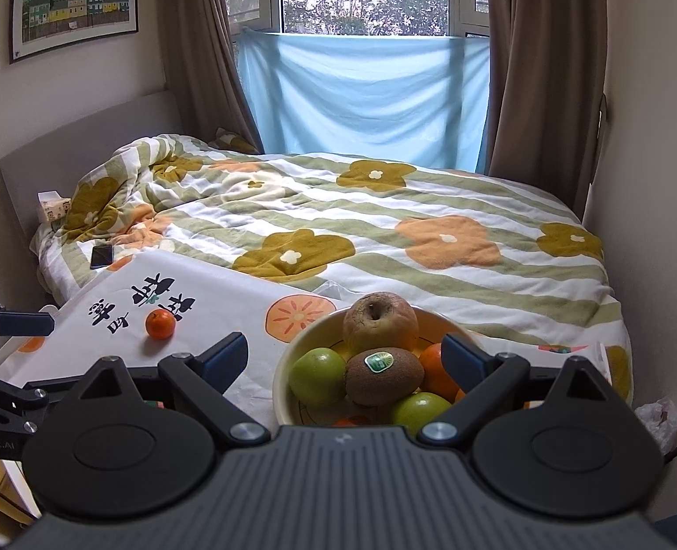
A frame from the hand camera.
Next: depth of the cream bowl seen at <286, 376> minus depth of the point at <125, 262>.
-0.200m
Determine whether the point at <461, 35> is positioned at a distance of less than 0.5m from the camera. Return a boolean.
false
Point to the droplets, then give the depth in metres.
I can't find the droplets in this picture.
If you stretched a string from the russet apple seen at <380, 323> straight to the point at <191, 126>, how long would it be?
1.870m
